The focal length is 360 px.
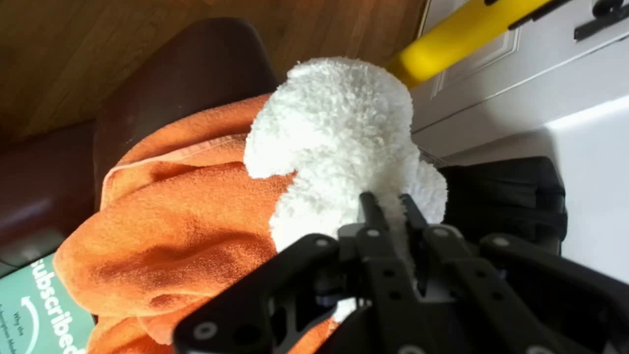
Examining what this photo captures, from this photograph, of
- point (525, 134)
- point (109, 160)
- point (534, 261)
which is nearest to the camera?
point (534, 261)

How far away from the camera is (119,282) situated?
307 mm

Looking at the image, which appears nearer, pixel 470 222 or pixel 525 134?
pixel 470 222

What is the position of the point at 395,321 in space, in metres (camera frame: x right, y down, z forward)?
(0.017, 0.031, 0.078)

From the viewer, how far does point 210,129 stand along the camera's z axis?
1.129 ft

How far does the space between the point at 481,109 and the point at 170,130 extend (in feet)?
3.081

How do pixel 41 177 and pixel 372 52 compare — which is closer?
pixel 41 177

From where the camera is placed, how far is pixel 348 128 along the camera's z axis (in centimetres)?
18.4

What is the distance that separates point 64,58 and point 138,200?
41.51 inches

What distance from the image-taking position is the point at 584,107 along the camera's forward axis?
746 millimetres

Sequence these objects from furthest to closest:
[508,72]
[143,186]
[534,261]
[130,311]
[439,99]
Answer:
[439,99]
[508,72]
[143,186]
[130,311]
[534,261]

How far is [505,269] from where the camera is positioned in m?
0.114

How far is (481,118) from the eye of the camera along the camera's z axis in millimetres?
1024

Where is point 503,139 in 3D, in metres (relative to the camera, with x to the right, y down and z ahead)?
(0.479, -0.101, 0.923)

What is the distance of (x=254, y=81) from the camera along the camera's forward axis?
39.7cm

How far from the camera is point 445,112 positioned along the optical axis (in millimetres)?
1210

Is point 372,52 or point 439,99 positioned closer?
point 439,99

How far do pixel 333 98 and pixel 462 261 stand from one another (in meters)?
0.115

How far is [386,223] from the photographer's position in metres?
0.150

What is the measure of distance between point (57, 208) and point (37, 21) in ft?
3.245

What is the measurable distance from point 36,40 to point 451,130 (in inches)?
51.17

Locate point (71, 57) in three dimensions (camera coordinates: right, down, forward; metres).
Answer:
(-0.751, -0.374, 1.109)

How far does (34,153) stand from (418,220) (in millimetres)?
486
